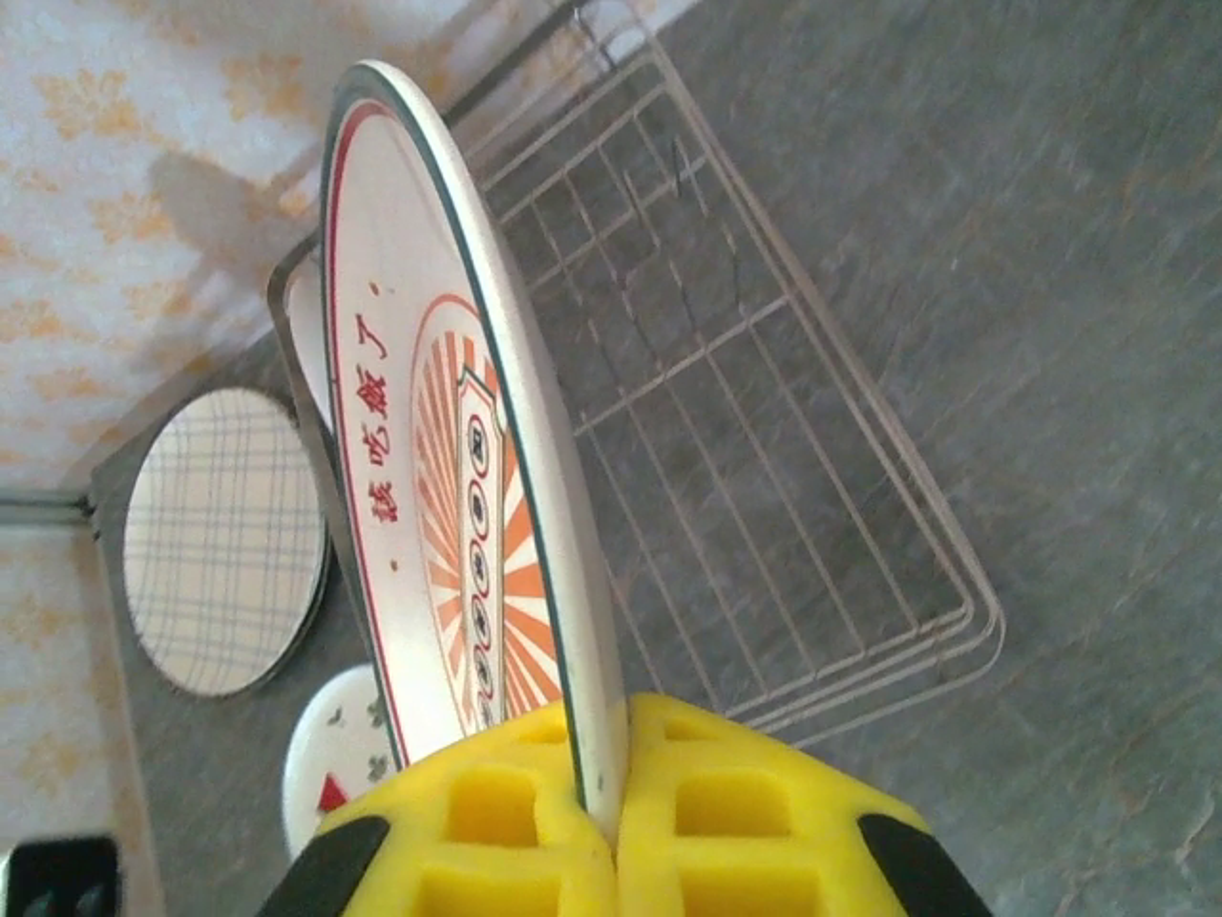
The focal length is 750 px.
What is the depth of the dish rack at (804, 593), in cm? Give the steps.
Real size ~ 47.2 cm
Opposite edges: (500, 64), (856, 722)
Size in pixels = sqrt((856 - 500)**2 + (722 - 64)**2) = 748 px
Distance = focal length * real size / size in pixels = 750 * 47.2 / 748 = 47.3 cm
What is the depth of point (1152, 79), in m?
0.379
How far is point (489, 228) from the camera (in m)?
0.075
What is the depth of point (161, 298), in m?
0.587
